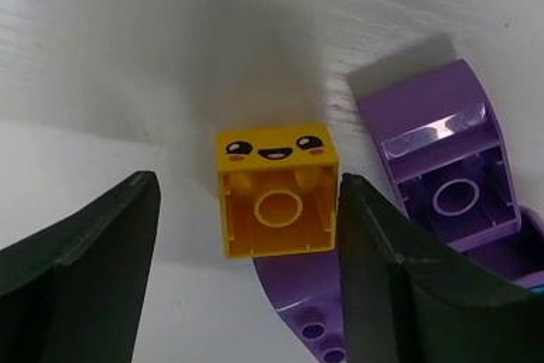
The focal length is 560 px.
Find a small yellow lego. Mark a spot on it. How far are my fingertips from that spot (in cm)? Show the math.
Where the fingertips would meet: at (235, 187), depth ≈ 14.9 cm
Small yellow lego: at (276, 170), depth ≈ 15.1 cm
Ahead = object depth − fingertip depth = 15.1 − 14.9 = 0.2 cm
Right of the fingertips ≈ 1.1 cm
Down from the fingertips ≈ -0.4 cm
Distance = √(ahead² + right² + down²) = √(0.2² + 1.1² + (-0.4)²) = 1.2 cm
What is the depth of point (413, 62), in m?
0.155
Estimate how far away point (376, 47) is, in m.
0.151
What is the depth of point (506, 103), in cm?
16.5
